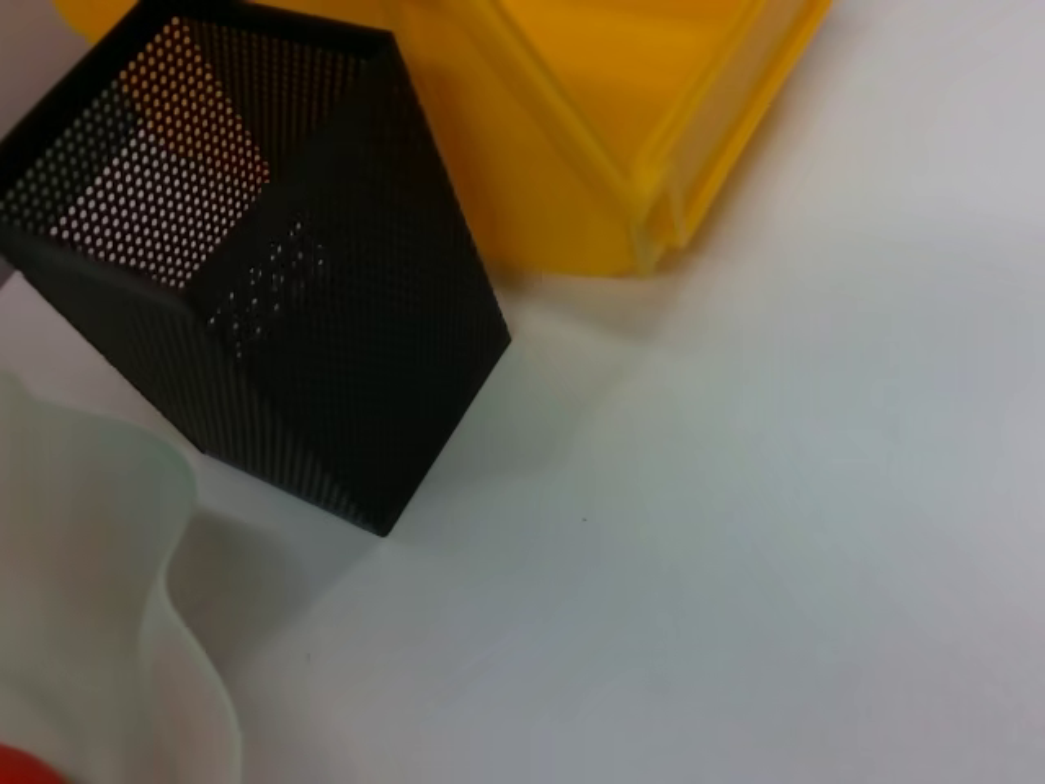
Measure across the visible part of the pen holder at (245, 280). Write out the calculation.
Actual span ≈ 12.7 cm
Opposite edges: (95, 48), (466, 411)
Span in the image = sqrt((466 - 95)^2 + (411 - 48)^2) = 519 px
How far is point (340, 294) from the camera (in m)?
0.21
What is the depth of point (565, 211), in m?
0.26
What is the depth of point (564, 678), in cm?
23.5
